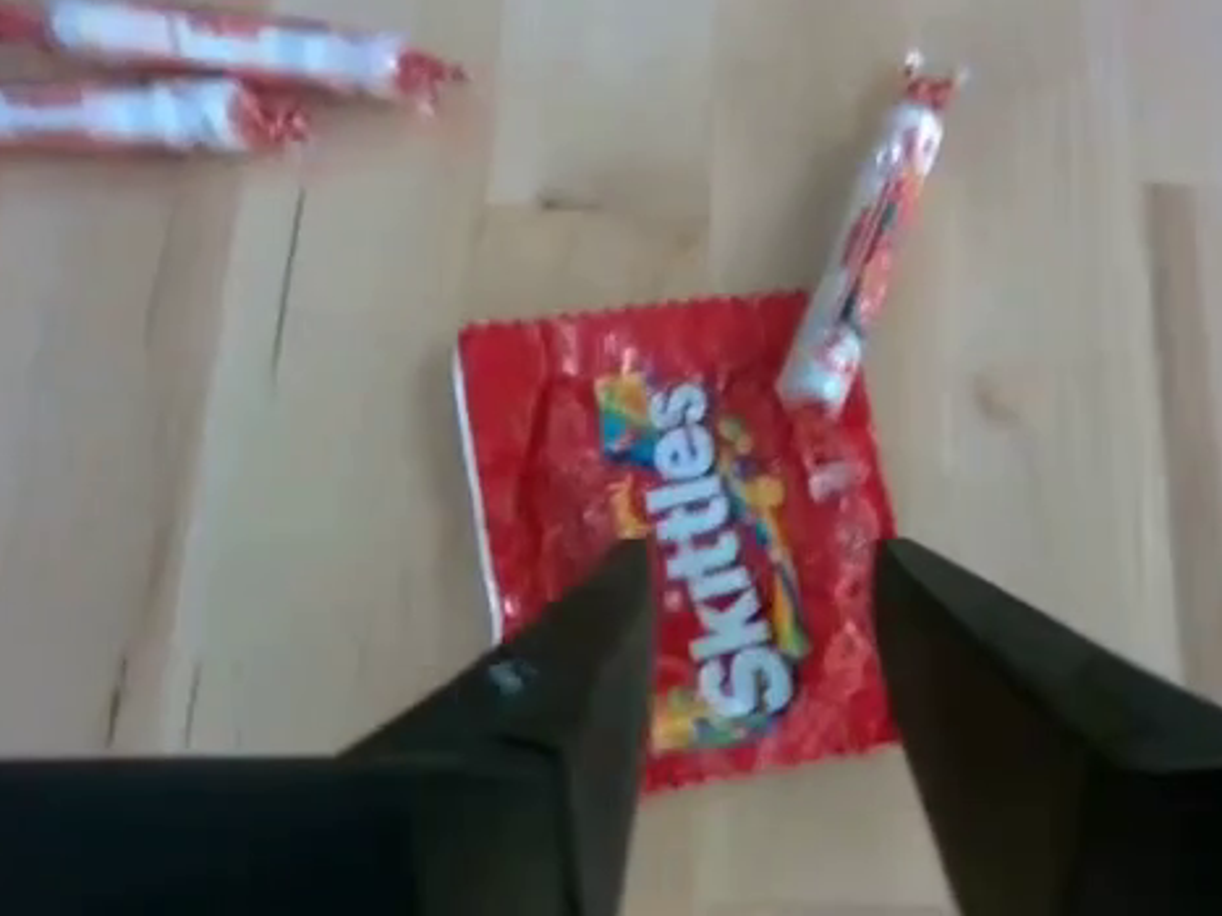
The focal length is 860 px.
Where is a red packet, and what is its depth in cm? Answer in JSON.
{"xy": [637, 440], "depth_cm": 15.1}
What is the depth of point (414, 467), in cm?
15.2
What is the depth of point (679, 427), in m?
0.152
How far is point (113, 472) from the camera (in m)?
0.148
